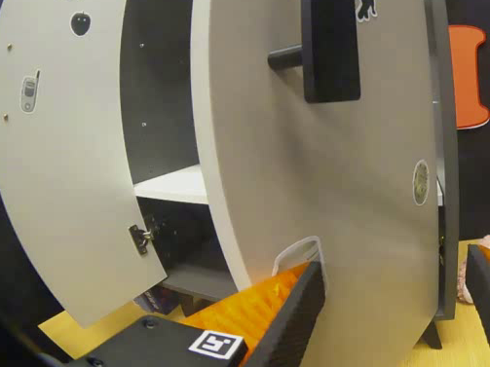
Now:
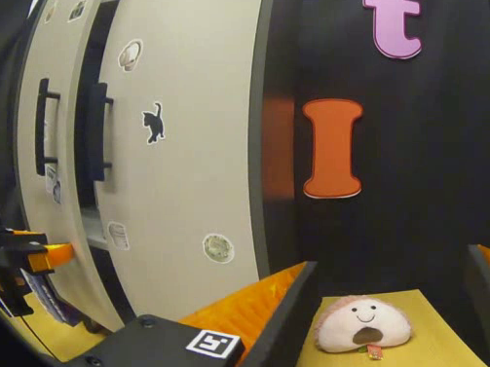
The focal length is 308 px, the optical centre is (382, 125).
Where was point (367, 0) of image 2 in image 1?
out of view
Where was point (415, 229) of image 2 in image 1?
out of view
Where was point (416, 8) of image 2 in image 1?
out of view
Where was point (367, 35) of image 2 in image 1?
out of view
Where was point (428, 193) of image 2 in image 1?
out of view
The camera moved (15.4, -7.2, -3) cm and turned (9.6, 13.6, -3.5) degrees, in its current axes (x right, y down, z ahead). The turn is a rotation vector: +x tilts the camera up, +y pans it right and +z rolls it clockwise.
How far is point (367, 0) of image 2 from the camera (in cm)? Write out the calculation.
Match in image 1: out of view, so can't triangulate
Depth by eye: about 93.4 cm
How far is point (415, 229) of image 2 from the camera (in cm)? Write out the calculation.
Match in image 1: out of view, so can't triangulate
Depth by eye: about 86.7 cm
